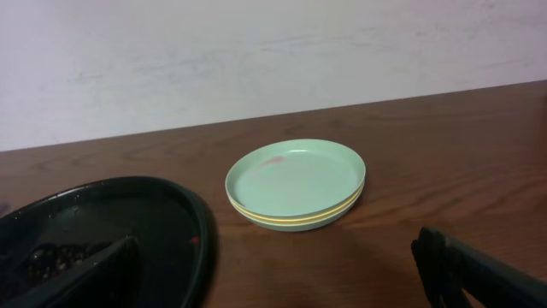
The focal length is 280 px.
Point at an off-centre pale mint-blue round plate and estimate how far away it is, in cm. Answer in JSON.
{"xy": [293, 179], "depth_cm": 39.8}
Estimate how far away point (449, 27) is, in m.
0.523
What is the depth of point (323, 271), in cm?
27.1
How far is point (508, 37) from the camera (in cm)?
53.1
